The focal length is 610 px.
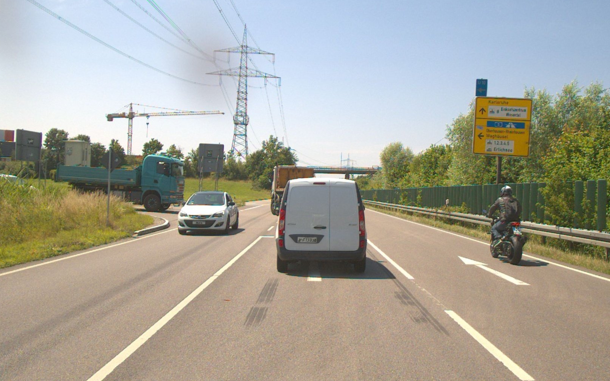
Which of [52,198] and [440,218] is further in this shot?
[440,218]

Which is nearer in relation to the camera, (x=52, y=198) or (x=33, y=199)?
(x=33, y=199)

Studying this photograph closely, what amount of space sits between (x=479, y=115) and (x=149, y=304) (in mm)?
21937

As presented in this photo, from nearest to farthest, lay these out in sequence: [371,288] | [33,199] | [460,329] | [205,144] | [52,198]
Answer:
[460,329] < [371,288] < [33,199] < [52,198] < [205,144]

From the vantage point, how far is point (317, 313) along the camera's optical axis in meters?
7.75

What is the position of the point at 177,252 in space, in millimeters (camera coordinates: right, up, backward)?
(-3223, -1491, -15461)

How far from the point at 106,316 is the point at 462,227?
20.3m

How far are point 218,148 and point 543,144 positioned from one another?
118 feet

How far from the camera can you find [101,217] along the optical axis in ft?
67.4

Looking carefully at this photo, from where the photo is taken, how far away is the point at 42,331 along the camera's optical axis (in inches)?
263

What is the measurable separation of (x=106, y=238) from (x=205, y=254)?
4775 mm

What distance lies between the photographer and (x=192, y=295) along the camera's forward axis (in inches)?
352

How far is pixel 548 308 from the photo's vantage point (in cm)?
825

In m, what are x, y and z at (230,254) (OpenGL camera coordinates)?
(-1.85, -1.51, -15.12)

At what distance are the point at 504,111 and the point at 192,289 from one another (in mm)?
21273

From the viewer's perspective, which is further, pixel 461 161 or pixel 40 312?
pixel 461 161

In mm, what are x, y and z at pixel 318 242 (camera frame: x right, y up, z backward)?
(256, -927, -11373)

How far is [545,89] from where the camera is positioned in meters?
28.7

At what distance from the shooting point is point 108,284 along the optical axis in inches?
391

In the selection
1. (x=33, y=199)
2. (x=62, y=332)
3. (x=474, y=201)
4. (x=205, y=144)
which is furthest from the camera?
(x=205, y=144)

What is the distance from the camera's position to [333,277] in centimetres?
1095

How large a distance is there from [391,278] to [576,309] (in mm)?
3543

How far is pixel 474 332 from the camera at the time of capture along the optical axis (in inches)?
268
